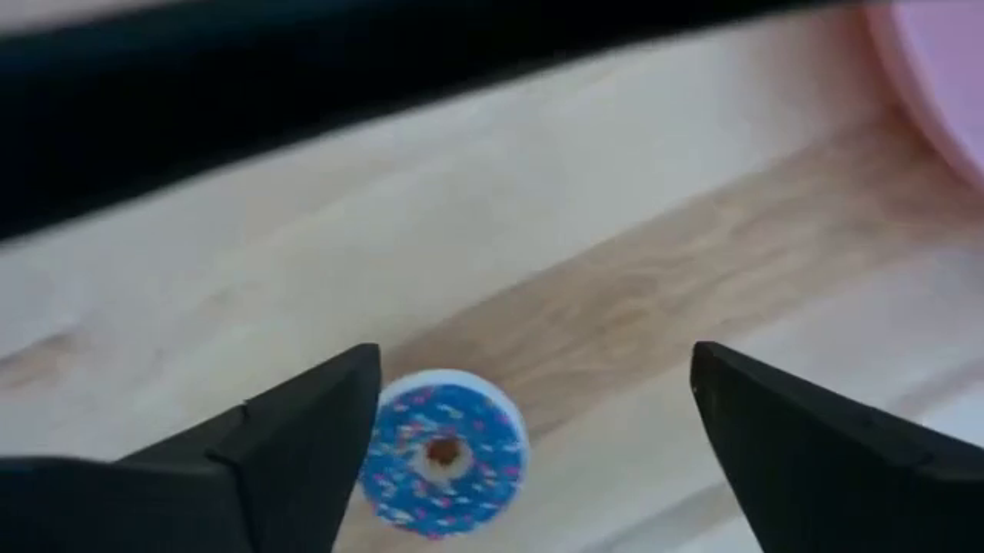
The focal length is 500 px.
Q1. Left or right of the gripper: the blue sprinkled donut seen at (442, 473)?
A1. left

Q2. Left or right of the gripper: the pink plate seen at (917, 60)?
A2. right

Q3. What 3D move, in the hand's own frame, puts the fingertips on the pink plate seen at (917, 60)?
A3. 3.6in to the right, 2.6in up, 1.4in forward

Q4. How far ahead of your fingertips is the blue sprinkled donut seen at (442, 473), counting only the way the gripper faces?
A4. 0.8in

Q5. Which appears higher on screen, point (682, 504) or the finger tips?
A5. the finger tips

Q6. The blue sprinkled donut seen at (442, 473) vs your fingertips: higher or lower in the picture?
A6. lower

